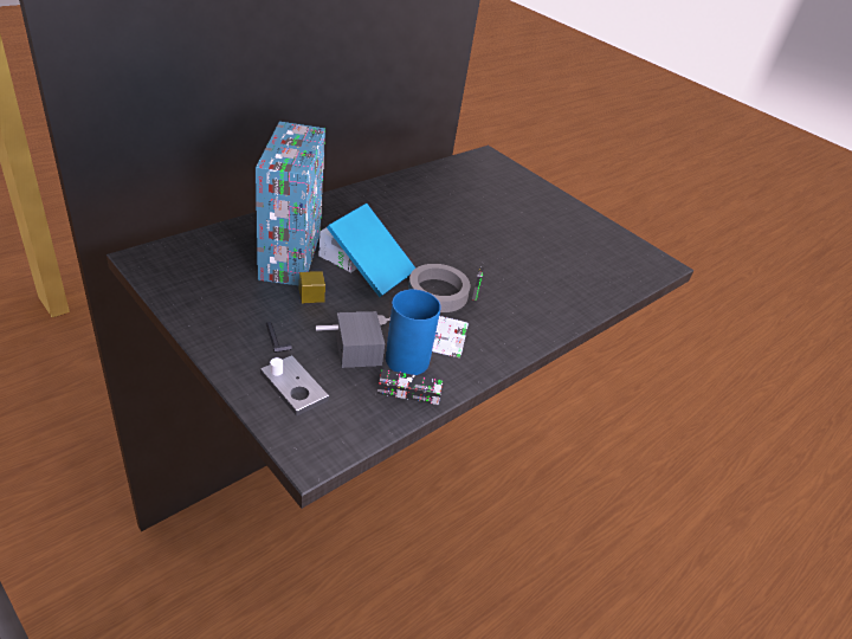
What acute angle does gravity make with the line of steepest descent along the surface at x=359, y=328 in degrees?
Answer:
90
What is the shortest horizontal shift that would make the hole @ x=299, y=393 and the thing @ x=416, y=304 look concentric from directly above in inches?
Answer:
6.9
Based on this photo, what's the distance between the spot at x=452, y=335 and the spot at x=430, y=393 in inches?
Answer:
6.1
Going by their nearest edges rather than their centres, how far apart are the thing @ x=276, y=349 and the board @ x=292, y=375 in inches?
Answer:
0.8
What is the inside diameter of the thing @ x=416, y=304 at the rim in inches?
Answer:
2.6
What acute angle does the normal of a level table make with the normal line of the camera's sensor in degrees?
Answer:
50
